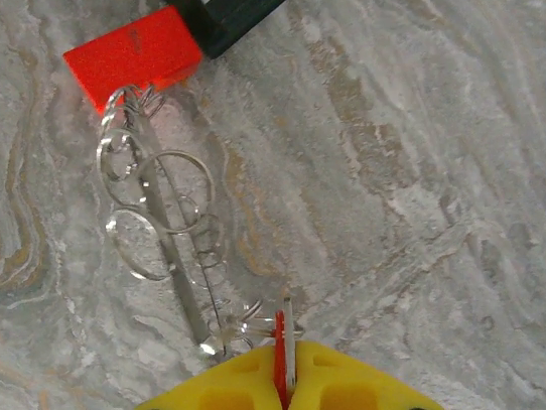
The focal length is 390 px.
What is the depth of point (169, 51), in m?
0.198
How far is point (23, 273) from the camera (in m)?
0.206
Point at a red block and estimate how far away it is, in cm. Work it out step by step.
Location: (154, 50)
Endpoints: (80, 85), (191, 36)
Size in the image = sqrt((191 - 80)^2 + (85 - 36)^2) = 121 px
Physical size: about 5.9 cm
Distance from the camera = focal length * physical size / size in the image = 390 * 5.9 / 121 = 19.0 cm
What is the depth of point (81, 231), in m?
0.215
